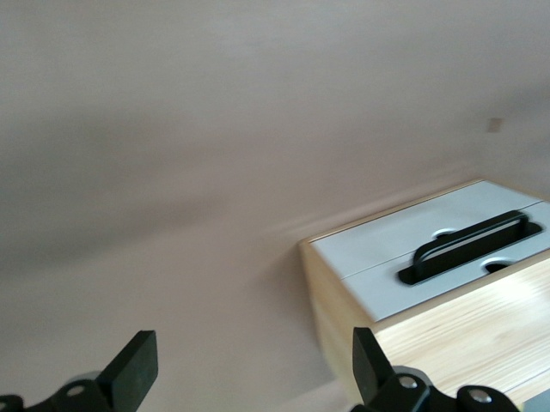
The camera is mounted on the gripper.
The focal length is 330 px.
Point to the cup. I can't see the cup here.
what depth is the spot at pixel (290, 142) at
Tell me briefly. Approximately 442 millimetres.
From the camera's point of view, which is nearer: the spot at pixel (49, 45) or the handle? Tell me briefly. The closer one is the spot at pixel (49, 45).
